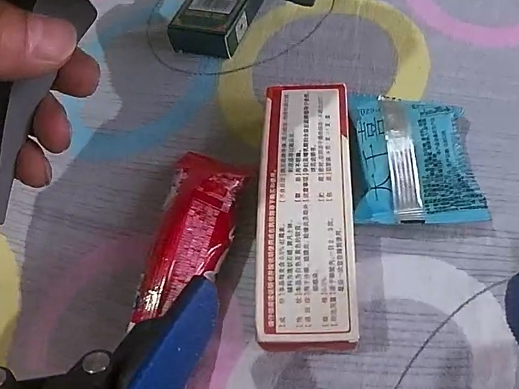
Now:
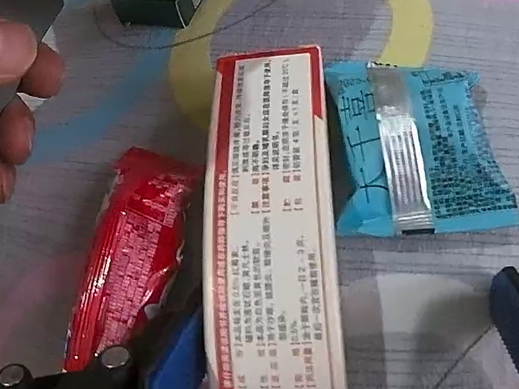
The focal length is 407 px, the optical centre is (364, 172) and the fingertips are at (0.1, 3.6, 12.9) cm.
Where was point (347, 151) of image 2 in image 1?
[362, 162]
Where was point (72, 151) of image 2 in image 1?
[133, 154]
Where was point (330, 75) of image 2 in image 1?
[351, 105]
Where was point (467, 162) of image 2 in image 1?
[450, 172]
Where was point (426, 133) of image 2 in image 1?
[420, 151]
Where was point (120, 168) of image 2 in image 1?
[183, 168]
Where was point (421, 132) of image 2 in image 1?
[417, 150]
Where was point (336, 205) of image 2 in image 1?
[354, 200]
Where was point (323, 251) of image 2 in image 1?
[346, 230]
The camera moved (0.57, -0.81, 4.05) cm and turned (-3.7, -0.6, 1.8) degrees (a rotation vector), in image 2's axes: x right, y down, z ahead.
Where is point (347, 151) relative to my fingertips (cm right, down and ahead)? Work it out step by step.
Same point in image 1: (362, 162)
Lens distortion: small
With the camera's turn undone = (362, 162) rotated by (3.7, 0.6, -1.8) degrees = (366, 136)
Disparity in x = 366 - 347 = 19 px
Pixels from centre = 366 - 364 = 2 px
Depth = (focal length * move right - pixels from centre * move ahead) / disparity = (407 * 0.57 - 2 * 4.05) / 19 = (231.99 - 8.1) / 19 = 223.89 / 19 = 11.8 cm
Right of the camera = (x - centre x) * depth / focal length = (347 - 364) * 11.8 / 407 = -0.5 cm
Down from the camera = (y - centre y) * depth / focal length = (151 - 172) * 11.8 / 407 = -0.6 cm
From the fingertips = (right, down, depth) - fingertips = (-0.5, -0.6, 11.8) - (0.1, 3.6, 12.9) = (-0.6, -4.2, -1.1) cm
Would the fingertips close on that exact spot? no
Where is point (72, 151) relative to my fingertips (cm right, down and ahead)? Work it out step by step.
Same point in image 1: (133, 154)
Lens distortion: too large to triangulate
Depth by eye ~ 12.5 cm
Right of the camera ~ -11.1 cm
Down from the camera ~ -0.8 cm
From the fingertips = (right, down, depth) - fingertips = (-11.1, -0.8, 12.5) - (0.1, 3.6, 12.9) = (-11.2, -4.4, -0.4) cm
Would the fingertips close on that exact spot? no
